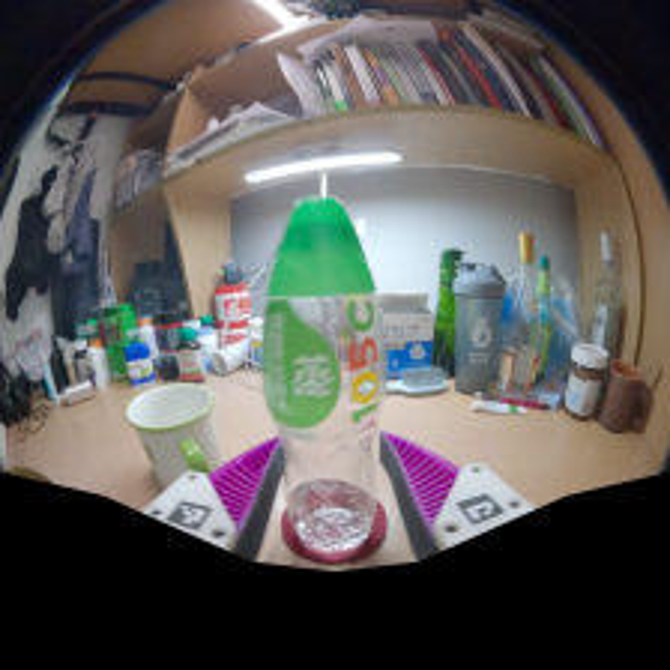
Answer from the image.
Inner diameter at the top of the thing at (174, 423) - 9.5 centimetres
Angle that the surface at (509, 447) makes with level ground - 0°
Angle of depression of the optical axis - 13°
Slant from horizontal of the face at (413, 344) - 89°
